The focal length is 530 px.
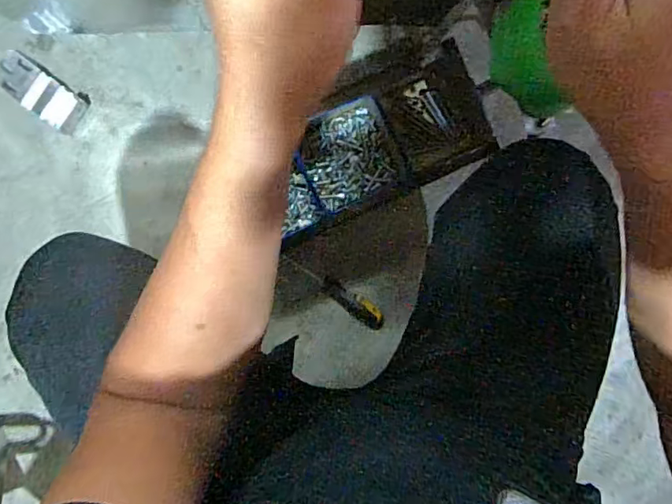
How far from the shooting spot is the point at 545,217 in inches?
21.18

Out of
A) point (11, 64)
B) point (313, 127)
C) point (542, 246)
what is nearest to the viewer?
point (542, 246)

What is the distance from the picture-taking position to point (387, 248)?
79.8 centimetres

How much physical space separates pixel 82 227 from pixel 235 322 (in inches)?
22.95

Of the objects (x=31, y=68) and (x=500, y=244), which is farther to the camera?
(x=31, y=68)

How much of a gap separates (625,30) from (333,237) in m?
0.614

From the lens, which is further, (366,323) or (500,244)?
(366,323)

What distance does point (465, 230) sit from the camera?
574mm

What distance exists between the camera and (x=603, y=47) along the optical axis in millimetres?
202

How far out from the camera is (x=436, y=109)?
71.5 centimetres

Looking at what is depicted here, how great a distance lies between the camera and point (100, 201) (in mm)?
807

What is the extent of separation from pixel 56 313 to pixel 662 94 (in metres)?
0.517

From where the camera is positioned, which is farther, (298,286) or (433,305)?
(298,286)

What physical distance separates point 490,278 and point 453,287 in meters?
0.041

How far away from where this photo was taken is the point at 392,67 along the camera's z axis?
696 mm

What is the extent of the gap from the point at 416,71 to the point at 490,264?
0.958ft

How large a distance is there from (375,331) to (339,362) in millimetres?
75

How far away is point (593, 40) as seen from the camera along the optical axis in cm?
20.2

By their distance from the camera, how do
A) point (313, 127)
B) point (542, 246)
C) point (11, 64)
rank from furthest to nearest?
point (11, 64)
point (313, 127)
point (542, 246)

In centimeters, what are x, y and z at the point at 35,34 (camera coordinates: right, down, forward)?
(-43.8, -31.8, 76.5)

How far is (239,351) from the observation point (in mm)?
352

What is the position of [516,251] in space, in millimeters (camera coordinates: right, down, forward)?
(190, 0, 553)

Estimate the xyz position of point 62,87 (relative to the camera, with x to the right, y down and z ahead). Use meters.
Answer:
(-0.402, -0.243, 0.771)
